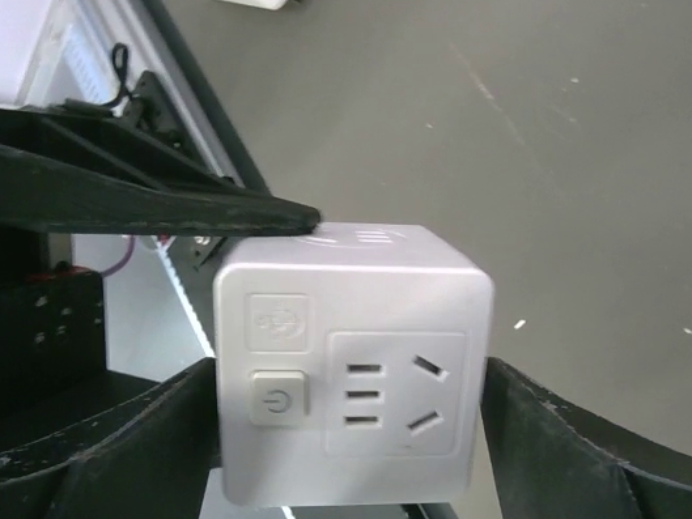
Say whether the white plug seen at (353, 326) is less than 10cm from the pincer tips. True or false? True
